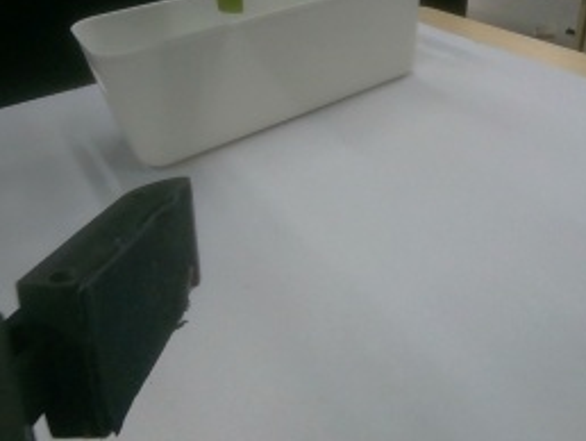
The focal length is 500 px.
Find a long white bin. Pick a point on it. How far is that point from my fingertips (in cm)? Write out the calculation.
Where the fingertips would meet: at (392, 196), depth ≈ 11.2 cm
Long white bin: at (205, 71), depth ≈ 34.4 cm
Forward = object depth - fingertip depth = 34.4 - 11.2 = 23.2 cm
Right of the fingertips ≈ -11.2 cm
Down from the fingertips ≈ -7.4 cm
Total distance = √(forward² + right² + down²) = √(23.2² + (-11.2)² + (-7.4)²) = 26.8 cm
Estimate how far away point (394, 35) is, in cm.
42.8
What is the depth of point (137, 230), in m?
0.07
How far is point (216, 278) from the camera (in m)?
0.27
